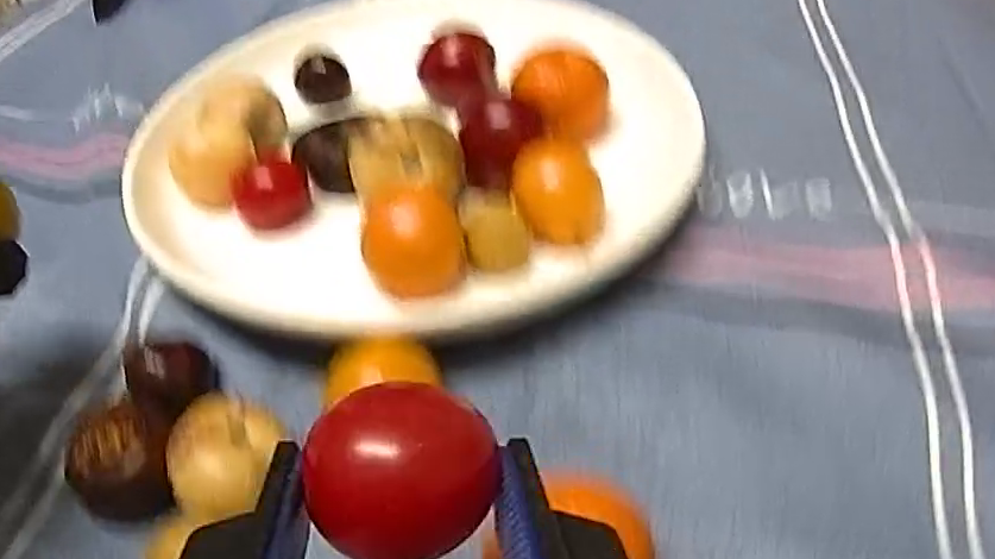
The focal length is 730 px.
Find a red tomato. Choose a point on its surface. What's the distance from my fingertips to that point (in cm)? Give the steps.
Where the fingertips would meet: pixel (413, 478), depth ≈ 12.9 cm
Red tomato: pixel (400, 472), depth ≈ 10.5 cm
Forward = object depth - fingertip depth = 10.5 - 12.9 = -2.4 cm
Right of the fingertips ≈ -0.2 cm
Down from the fingertips ≈ -0.8 cm
Straight-line distance = √(forward² + right² + down²) = √((-2.4)² + (-0.2)² + (-0.8)²) = 2.5 cm
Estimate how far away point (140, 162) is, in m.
0.319
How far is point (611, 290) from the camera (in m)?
0.262
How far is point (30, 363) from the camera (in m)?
0.276
